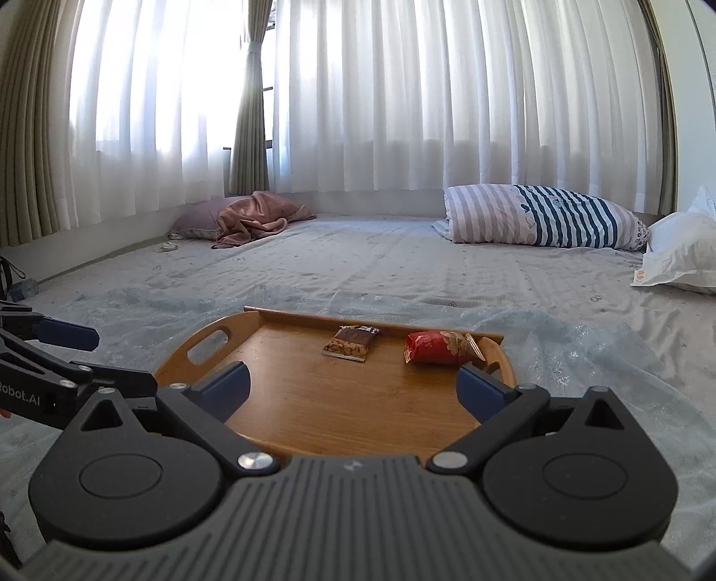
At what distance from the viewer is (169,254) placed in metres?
1.01

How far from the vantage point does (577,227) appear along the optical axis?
1.05 metres

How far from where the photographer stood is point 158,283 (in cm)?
69.9

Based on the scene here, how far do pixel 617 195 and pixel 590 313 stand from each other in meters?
1.28

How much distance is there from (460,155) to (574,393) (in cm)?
144.8

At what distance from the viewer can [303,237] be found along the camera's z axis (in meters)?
1.22

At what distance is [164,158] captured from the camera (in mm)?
1177

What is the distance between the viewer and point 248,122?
1.56 metres

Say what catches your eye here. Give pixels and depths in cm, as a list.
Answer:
- wooden tray (340, 402): 31.3 cm
- red snack packet (441, 347): 35.5 cm
- brown nut bar (351, 343): 40.5 cm

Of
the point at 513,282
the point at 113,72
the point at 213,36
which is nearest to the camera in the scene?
the point at 513,282

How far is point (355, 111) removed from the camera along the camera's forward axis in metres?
1.57

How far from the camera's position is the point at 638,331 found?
16.29 inches

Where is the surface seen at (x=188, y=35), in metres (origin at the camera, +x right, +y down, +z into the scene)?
(-0.788, -1.175, 1.092)

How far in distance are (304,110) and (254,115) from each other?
27.8cm

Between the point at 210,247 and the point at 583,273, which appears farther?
the point at 210,247

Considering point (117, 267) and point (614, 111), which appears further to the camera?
point (614, 111)

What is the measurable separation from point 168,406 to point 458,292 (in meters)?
0.62

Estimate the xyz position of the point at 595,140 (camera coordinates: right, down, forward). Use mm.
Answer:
(1194, -715, 1222)
